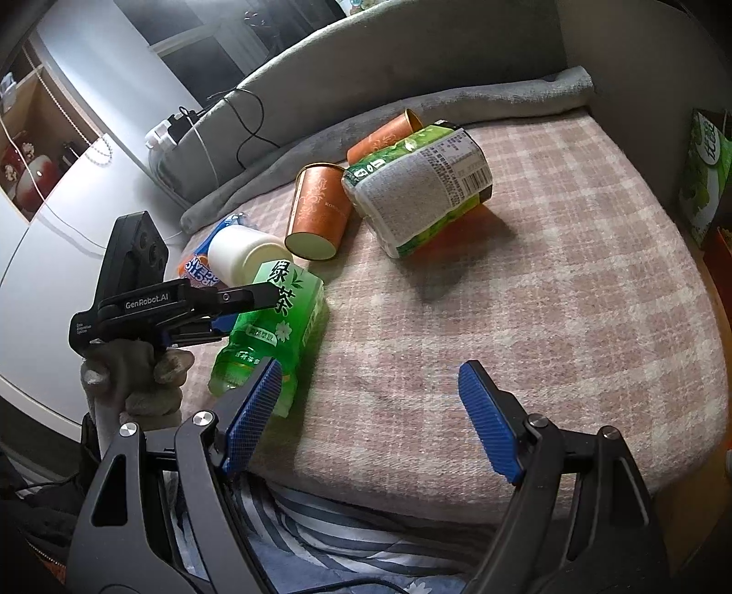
Estimate the distance between the camera and the spot at pixel <383, 388>. Use centimetres.
=> 18.1
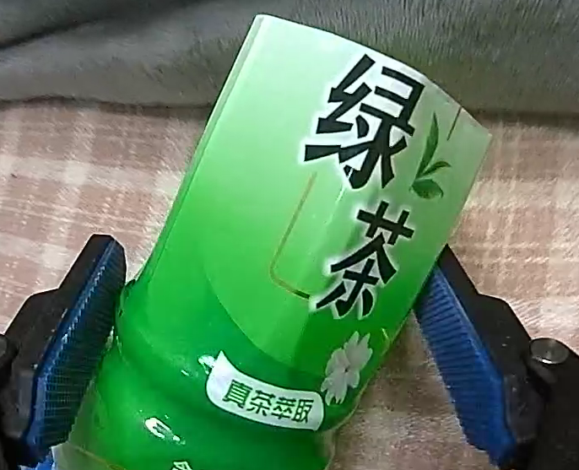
Estimate the distance between the camera and the spot at pixel <217, 74>. Use centimetres.
=> 16.5
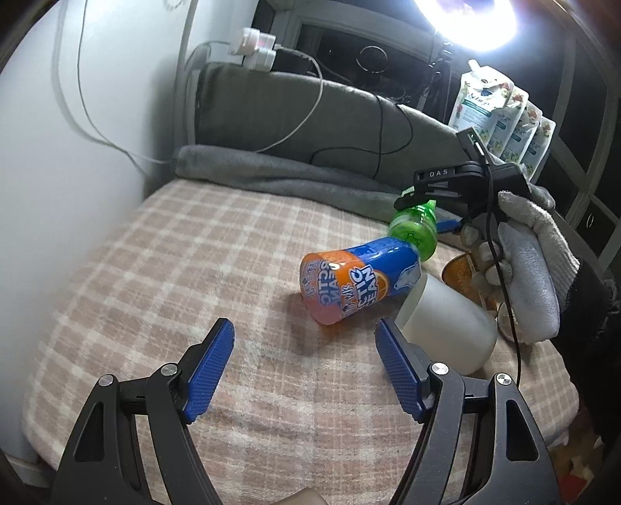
Estimate the distance between the camera and the spot at pixel <229, 93>. Use centimetres.
=> 31.9
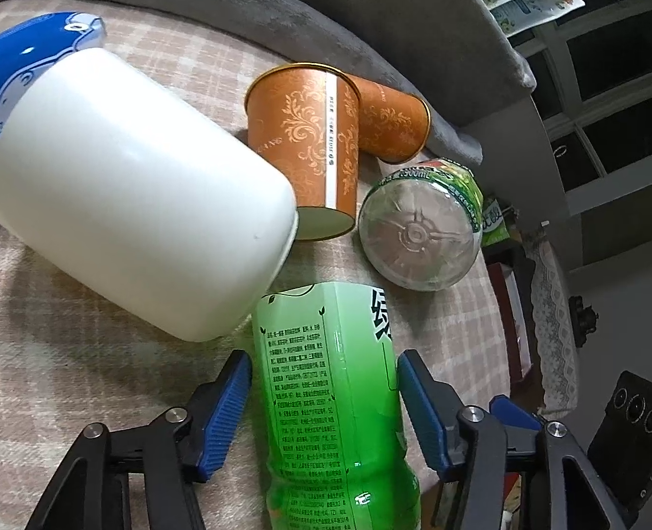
Estimate the distance between the camera and the spot at pixel <106, 419>. Use centimetres.
=> 8.3
